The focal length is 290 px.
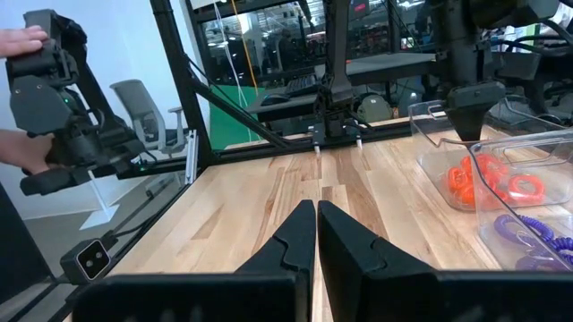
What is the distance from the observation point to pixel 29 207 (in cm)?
274.9

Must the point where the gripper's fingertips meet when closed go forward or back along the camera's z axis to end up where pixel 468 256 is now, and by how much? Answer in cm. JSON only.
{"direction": "forward", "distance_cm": 21.1}

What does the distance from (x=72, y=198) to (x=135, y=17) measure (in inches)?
75.64

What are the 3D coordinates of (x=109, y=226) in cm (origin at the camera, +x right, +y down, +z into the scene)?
(-143.3, 52.1, 233.0)

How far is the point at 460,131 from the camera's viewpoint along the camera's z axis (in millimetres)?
400

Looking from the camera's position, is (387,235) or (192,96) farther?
(192,96)

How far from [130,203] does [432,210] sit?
9.474 feet

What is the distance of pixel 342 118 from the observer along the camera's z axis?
0.74m

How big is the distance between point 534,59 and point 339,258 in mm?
448

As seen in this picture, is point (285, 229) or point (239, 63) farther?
point (239, 63)

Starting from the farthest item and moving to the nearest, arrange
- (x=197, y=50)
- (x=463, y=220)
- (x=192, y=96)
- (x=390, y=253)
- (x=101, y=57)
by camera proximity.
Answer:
(x=197, y=50)
(x=101, y=57)
(x=192, y=96)
(x=463, y=220)
(x=390, y=253)

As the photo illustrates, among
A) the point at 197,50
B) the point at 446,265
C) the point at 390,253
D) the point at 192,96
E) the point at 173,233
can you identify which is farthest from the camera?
the point at 197,50

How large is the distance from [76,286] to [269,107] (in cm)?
85.8

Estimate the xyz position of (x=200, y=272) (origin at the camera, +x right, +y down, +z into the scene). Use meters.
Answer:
(-0.117, 0.147, 0.388)

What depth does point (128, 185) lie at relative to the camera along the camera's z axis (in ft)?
9.97

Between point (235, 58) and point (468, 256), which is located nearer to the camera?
point (468, 256)

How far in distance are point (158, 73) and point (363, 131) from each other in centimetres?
306.5

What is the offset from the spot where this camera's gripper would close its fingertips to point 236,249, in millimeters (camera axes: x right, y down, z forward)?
(-83, 107, 311)

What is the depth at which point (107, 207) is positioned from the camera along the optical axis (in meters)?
2.71

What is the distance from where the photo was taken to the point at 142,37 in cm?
307.5

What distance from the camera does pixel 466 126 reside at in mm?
391

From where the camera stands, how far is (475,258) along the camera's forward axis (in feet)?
1.04

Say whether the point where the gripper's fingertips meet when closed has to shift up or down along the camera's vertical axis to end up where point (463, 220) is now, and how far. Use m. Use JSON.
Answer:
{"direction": "down", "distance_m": 0.058}

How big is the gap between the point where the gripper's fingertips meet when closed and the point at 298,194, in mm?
438

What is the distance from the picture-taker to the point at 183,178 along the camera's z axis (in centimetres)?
75.0

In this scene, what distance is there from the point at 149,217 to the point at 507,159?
60.5 cm

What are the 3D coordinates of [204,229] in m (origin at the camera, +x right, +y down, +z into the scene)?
(-0.140, 0.114, 0.491)
